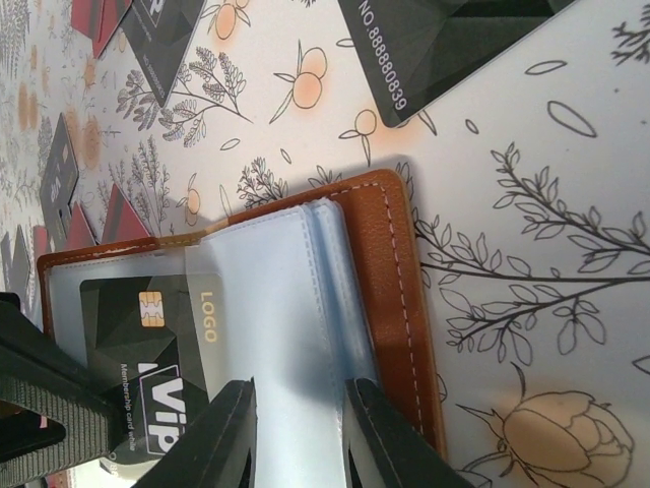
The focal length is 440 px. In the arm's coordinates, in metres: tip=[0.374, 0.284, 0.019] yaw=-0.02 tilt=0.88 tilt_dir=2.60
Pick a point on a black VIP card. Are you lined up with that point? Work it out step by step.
Black VIP card: pixel (159, 22)
Spot straight below the gripper: (325, 395)
Offset right in the image ≈ -0.095 m
Offset up in the image ≈ 0.118 m
Image right, in the arm's axes = (cos(yaw), sin(yaw)) = (cos(-0.02), sin(-0.02)) = (1.000, -0.020)
Image up, in the arm's axes = (-sin(yaw), cos(yaw)) = (0.020, 1.000)
Move = offset right * image right + offset up * image up = -0.095 * (1.000, -0.020) + 0.118 * (0.020, 1.000) = (-0.093, 0.120) m
Goal = tip + move = (0.374, 0.284) + (-0.093, 0.120) = (0.281, 0.404) m
Length of the move = sqrt((-0.093)^2 + 0.120^2) = 0.152 m
Lined up (within 0.02 m)? 0.152 >= 0.02, so no
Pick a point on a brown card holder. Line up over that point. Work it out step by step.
Brown card holder: pixel (372, 198)
Spot straight below the gripper: (325, 395)
Offset right in the image ≈ 0.009 m
Offset up in the image ≈ 0.044 m
Image right, in the arm's axes = (cos(yaw), sin(yaw)) = (cos(-0.02), sin(-0.02)) = (1.000, -0.020)
Image up, in the arm's axes = (-sin(yaw), cos(yaw)) = (0.020, 1.000)
Move = offset right * image right + offset up * image up = 0.009 * (1.000, -0.020) + 0.044 * (0.020, 1.000) = (0.010, 0.044) m
Goal = tip + move = (0.374, 0.284) + (0.010, 0.044) = (0.384, 0.328) m
Length of the move = sqrt(0.010^2 + 0.044^2) = 0.045 m
Lined up already (within 0.02 m)? 0.045 >= 0.02, so no
